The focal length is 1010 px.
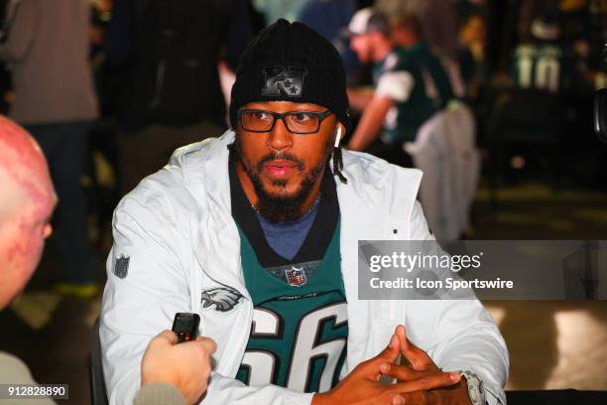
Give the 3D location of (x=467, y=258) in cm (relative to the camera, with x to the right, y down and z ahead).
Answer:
(49, 17, 303)

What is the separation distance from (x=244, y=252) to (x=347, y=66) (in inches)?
209

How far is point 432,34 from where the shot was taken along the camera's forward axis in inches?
345

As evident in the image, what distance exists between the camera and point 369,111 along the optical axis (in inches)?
252

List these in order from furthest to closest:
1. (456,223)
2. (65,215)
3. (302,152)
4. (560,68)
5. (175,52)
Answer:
(560,68), (456,223), (65,215), (175,52), (302,152)

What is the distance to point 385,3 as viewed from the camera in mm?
8586

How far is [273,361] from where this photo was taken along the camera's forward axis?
265 centimetres

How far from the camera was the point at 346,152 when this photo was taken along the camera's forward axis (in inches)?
117

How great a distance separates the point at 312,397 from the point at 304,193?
0.66m

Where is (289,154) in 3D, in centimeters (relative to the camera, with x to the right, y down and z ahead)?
(-4, -13, 270)

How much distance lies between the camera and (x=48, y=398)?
1.62m

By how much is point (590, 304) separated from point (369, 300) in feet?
11.9

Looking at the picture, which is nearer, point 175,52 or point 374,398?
point 374,398

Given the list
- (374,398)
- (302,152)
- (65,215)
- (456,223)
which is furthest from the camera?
(456,223)

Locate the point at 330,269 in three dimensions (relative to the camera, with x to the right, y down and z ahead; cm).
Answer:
(7, 18, 272)

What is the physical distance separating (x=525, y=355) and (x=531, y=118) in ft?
18.2

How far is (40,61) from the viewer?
5.83 metres

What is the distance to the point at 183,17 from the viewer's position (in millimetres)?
4965

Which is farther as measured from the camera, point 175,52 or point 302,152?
point 175,52

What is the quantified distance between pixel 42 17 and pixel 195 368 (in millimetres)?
4447

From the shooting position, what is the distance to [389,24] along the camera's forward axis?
7.09m

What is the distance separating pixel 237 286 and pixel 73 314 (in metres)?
3.51

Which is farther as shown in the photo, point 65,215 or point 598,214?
point 598,214
